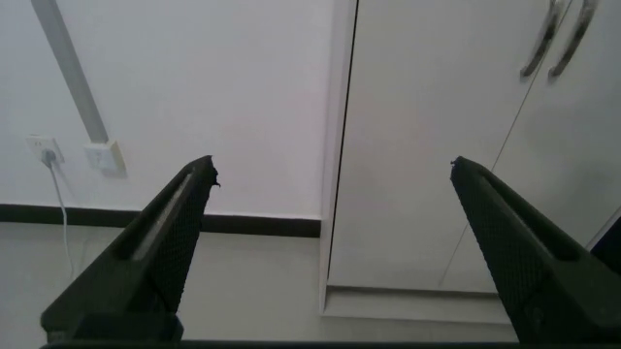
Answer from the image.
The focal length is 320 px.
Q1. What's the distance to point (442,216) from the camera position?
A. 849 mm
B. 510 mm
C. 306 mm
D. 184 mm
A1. B.

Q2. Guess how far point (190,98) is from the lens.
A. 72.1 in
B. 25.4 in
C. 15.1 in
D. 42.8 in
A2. B.

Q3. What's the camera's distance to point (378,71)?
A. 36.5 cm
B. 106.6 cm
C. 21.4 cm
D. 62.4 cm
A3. A.

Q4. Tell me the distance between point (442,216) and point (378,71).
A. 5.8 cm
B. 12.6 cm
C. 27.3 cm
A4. C.

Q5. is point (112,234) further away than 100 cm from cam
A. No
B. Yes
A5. A.

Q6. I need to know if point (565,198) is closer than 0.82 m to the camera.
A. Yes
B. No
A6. A.

